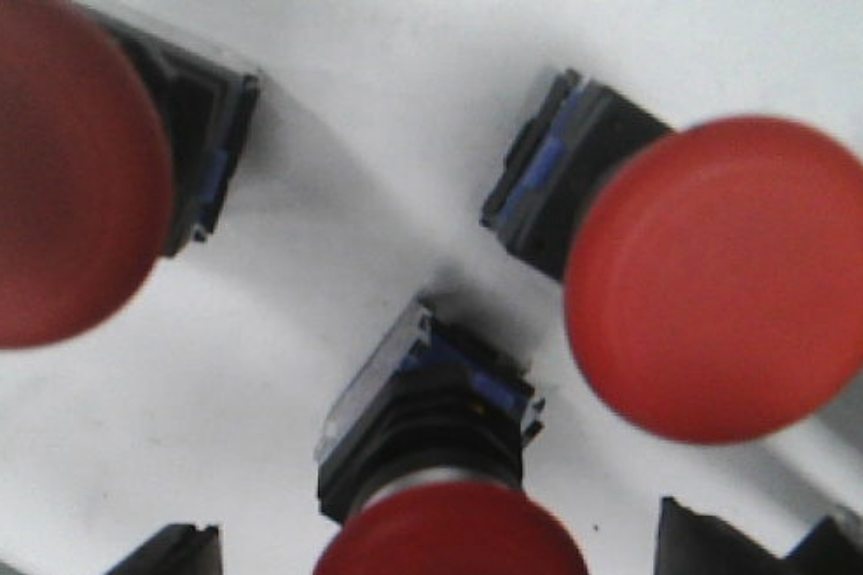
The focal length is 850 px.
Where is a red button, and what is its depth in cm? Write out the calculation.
Location: (729, 278)
Edges: (731, 119), (731, 441)
Size in the image = 441 - 119 = 322 px
Real size ≈ 3.7 cm
Distance = focal length · real size / size in the image = 850 · 3.7 / 322 = 9.8 cm
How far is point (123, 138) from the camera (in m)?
0.088
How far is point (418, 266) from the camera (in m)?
0.172
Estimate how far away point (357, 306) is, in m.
0.174
